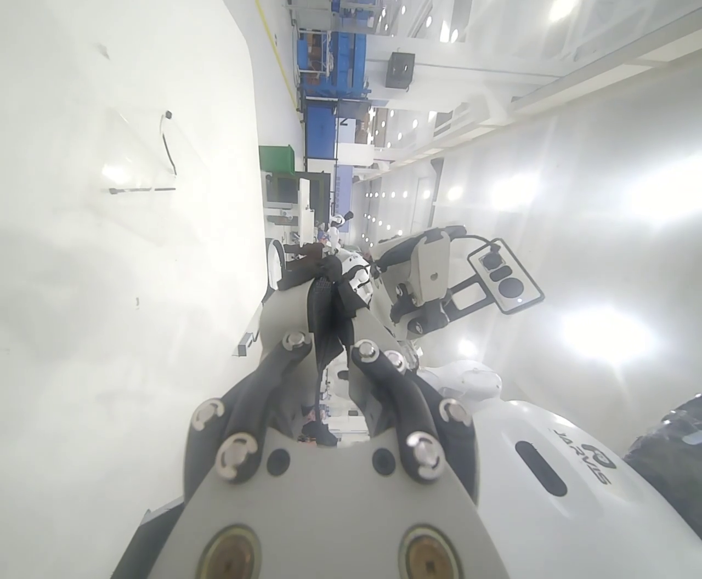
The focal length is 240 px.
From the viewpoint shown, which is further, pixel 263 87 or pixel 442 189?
pixel 442 189

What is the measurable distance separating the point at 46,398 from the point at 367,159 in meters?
7.092

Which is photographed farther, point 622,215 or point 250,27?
point 622,215

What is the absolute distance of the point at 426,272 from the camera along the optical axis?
0.144 meters

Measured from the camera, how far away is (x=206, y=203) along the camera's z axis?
378mm

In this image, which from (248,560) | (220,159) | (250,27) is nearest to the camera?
(248,560)

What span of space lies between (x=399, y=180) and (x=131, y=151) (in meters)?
7.406

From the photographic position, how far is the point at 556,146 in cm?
410.4

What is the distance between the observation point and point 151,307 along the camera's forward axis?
0.843 ft

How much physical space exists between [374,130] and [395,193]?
1650mm

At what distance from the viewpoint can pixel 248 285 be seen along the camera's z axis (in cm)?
57.8

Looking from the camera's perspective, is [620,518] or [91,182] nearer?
[91,182]

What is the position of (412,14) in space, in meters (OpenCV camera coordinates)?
(1.408, -5.159, 4.626)

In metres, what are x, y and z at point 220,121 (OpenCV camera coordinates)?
(-0.201, -0.283, 0.418)

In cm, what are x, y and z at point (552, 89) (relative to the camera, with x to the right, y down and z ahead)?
(353.1, -326.0, 402.2)

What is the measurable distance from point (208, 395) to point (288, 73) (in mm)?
5474

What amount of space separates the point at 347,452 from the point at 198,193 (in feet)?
1.301

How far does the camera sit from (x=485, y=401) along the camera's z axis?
19.70 inches

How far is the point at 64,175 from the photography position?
0.170m

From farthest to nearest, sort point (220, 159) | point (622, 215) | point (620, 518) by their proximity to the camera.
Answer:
point (622, 215) → point (220, 159) → point (620, 518)

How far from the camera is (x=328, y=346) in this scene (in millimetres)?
127

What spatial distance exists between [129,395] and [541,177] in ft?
19.211

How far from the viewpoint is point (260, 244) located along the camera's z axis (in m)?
0.679
